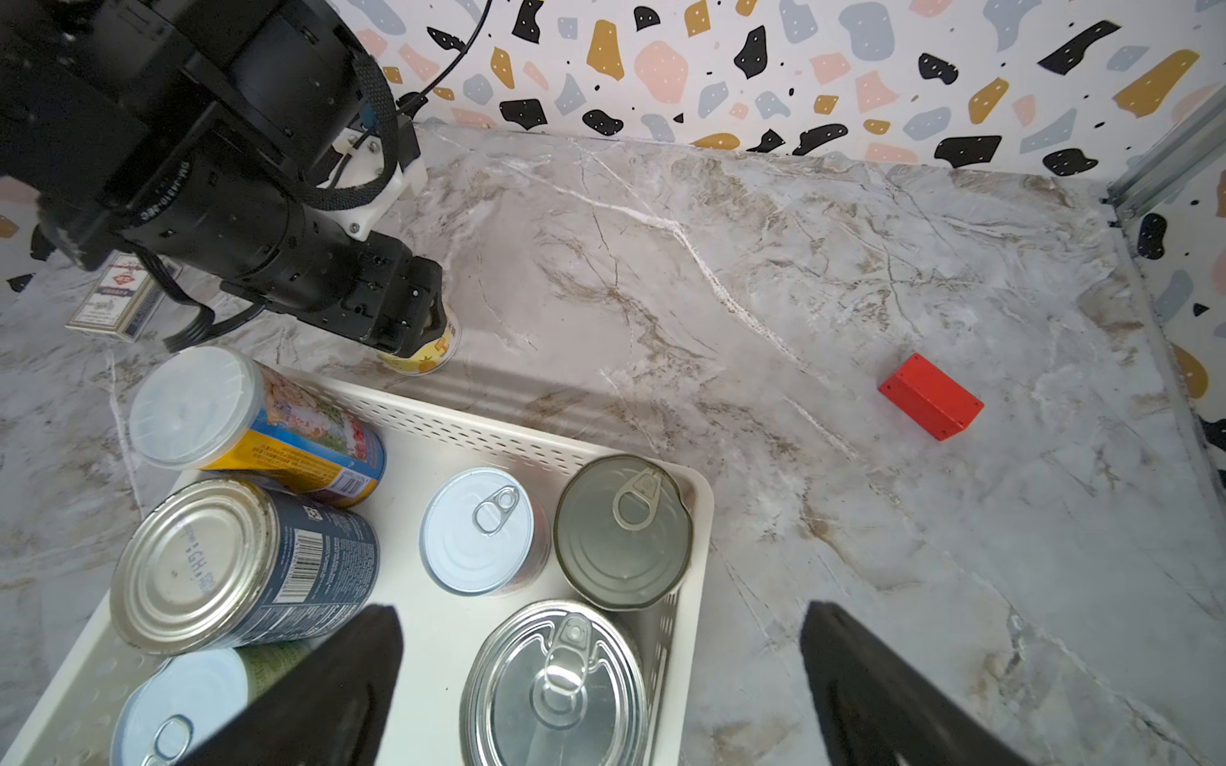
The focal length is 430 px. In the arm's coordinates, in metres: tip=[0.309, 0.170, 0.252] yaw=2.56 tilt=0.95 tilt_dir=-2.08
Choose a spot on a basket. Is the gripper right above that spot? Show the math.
Basket: at (503, 432)
Going straight down, the gripper lands at: (630, 624)
Offset right in the picture ≈ -0.082 m
Offset up in the picture ≈ 0.103 m
Picture right, in the arm's axes = (cos(yaw), sin(yaw)) = (cos(2.56), sin(2.56)) = (-0.836, 0.549)
Picture up, in the arm's axes = (-sin(yaw), cos(yaw)) = (-0.549, -0.836)
Move = offset right · picture right + offset up · picture up = -0.082 · (-0.836, 0.549) + 0.103 · (-0.549, -0.836) = (0.012, -0.131) m
Target = tip + move = (0.309, 0.170) + (0.012, -0.131) = (0.321, 0.039) m
Length of the move = √(0.012² + (-0.131)²) = 0.132 m
Lined up (within 0.02 m)? 0.132 ≥ 0.02, so no
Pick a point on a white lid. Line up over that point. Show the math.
White lid: at (192, 408)
Going straight down, the gripper lands at: (630, 624)
Offset right in the picture ≈ -0.231 m
Offset up in the picture ≈ 0.092 m
Picture right, in the arm's axes = (cos(yaw), sin(yaw)) = (cos(2.56), sin(2.56)) = (-0.836, 0.549)
Picture up, in the arm's axes = (-sin(yaw), cos(yaw)) = (-0.549, -0.836)
Move = offset right · picture right + offset up · picture up = -0.231 · (-0.836, 0.549) + 0.092 · (-0.549, -0.836) = (0.143, -0.204) m
Target = tip + move = (0.309, 0.170) + (0.143, -0.204) = (0.452, -0.034) m
Length of the move = √(0.143² + (-0.204)²) = 0.249 m
Lined up already (within 0.02 m)? 0.249 ≥ 0.02, so no
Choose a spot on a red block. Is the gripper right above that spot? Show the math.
Red block: at (933, 397)
Going straight down, the gripper lands at: (630, 624)
Offset right in the picture ≈ 0.230 m
Offset up in the picture ≈ 0.147 m
Picture right, in the arm's axes = (cos(yaw), sin(yaw)) = (cos(2.56), sin(2.56)) = (-0.836, 0.549)
Picture up, in the arm's axes = (-sin(yaw), cos(yaw)) = (-0.549, -0.836)
Move = offset right · picture right + offset up · picture up = 0.230 · (-0.836, 0.549) + 0.147 · (-0.549, -0.836) = (-0.273, 0.003) m
Target = tip + move = (0.309, 0.170) + (-0.273, 0.003) = (0.036, 0.173) m
Length of the move = √((-0.273)² + 0.003²) = 0.273 m
Lined up (within 0.02 m)? 0.273 ≥ 0.02, so no
